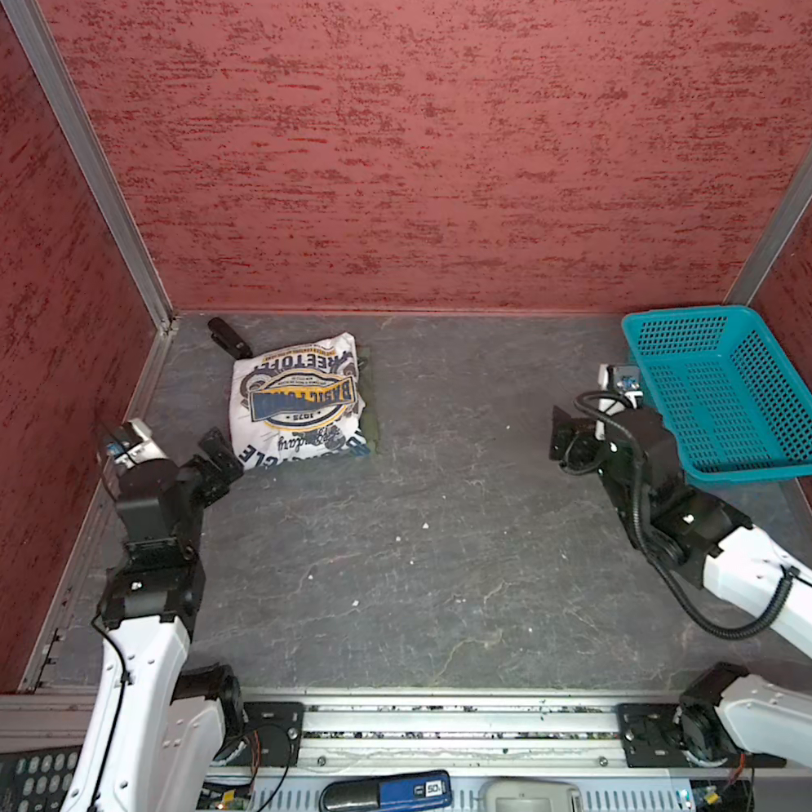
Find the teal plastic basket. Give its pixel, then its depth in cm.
(717, 379), 114.2 cm
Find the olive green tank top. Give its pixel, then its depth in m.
(363, 356), 1.132 m
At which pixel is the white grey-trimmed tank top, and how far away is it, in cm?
(290, 401), 99.5 cm
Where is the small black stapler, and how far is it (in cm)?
(221, 334), 116.3 cm
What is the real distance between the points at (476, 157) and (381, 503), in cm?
59.6
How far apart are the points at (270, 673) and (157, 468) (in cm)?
37.2
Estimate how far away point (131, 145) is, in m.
0.981
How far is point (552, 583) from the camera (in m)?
0.886
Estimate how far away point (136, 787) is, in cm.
43.8
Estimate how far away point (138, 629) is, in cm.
53.3
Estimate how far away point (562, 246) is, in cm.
113.7
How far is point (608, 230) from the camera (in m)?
1.113
